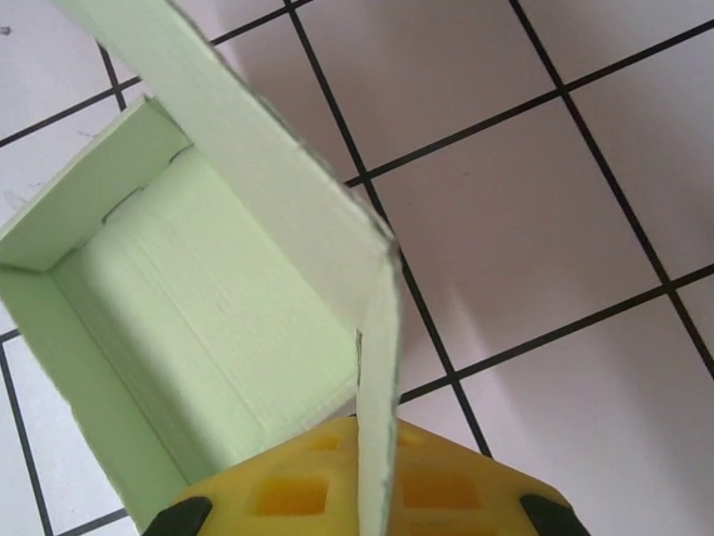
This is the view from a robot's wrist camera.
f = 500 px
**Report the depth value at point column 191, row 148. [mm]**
243 mm

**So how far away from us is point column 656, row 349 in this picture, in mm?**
210 mm

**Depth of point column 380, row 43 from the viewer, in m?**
0.243 m

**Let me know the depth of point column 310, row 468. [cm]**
7.1 cm

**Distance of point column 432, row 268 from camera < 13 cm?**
No

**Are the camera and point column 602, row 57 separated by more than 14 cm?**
Yes

